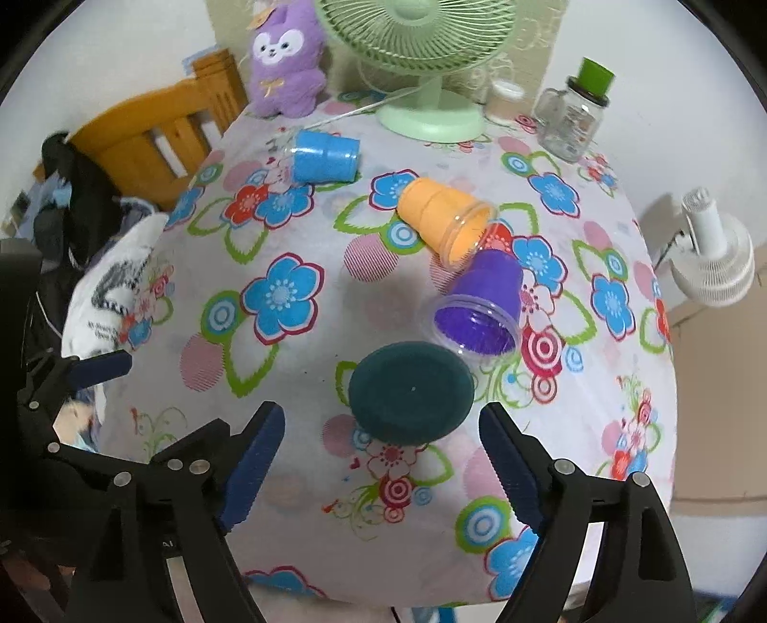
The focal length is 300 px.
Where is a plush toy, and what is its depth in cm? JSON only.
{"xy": [291, 81], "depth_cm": 32.4}
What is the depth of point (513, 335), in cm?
19.6
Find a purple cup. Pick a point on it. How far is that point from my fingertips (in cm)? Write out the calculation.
Where the fingertips would meet: at (383, 409), depth ≈ 12.9 cm
Purple cup: at (491, 331), depth ≈ 25.4 cm
Ahead = object depth - fingertip depth = 25.4 - 12.9 = 12.5 cm
Right of the fingertips ≈ 9.8 cm
Down from the fingertips ≈ -3.3 cm
Total distance = √(ahead² + right² + down²) = √(12.5² + 9.8² + (-3.3)²) = 16.2 cm
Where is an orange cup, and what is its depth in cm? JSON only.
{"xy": [451, 219], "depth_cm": 23.2}
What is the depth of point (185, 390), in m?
0.244
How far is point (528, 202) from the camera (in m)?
0.321
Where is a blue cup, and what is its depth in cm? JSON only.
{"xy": [323, 156], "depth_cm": 28.3}
